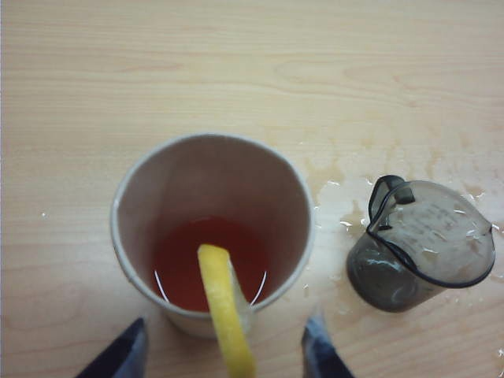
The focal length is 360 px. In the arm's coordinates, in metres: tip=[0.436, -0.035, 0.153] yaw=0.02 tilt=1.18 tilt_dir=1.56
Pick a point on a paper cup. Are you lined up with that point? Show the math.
Paper cup: at (142, 189)
Where the gripper would land if lowered straight down: (223, 333)
Gap right in the picture ≈ -0.037 m
Gap up in the picture ≈ 0.058 m
Picture right, in the arm's axes = (cos(yaw), sin(yaw)) = (cos(0.02), sin(0.02)) = (1.000, 0.020)
Picture up, in the arm's axes = (-sin(yaw), cos(yaw)) = (-0.020, 1.000)
Move = gap right × picture right + gap up × picture up = -0.037 × (1.000, 0.020) + 0.058 × (-0.020, 1.000) = (-0.038, 0.057) m
New position = tip + move = (0.436, -0.035) + (-0.038, 0.057) = (0.398, 0.022) m
Distance to move = √((-0.038)² + 0.057²) = 0.069 m
Lined up (within 0.02 m)? 0.069 ≥ 0.02, so no
